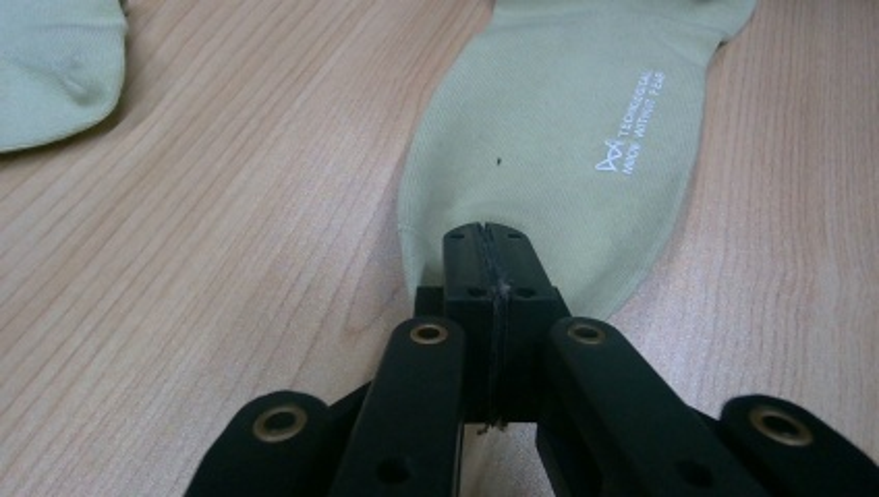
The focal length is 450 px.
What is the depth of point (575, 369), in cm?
6.3
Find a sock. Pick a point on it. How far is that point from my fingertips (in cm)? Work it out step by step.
Where the fingertips would meet: pixel (478, 278), depth ≈ 11.4 cm
Sock: pixel (556, 139), depth ≈ 12.2 cm
Forward = object depth − fingertip depth = 12.2 − 11.4 = 0.8 cm
Right of the fingertips ≈ 2.2 cm
Down from the fingertips ≈ -3.7 cm
Distance = √(forward² + right² + down²) = √(0.8² + 2.2² + (-3.7)²) = 4.4 cm
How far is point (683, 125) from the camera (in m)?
0.136
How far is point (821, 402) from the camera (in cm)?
10.1
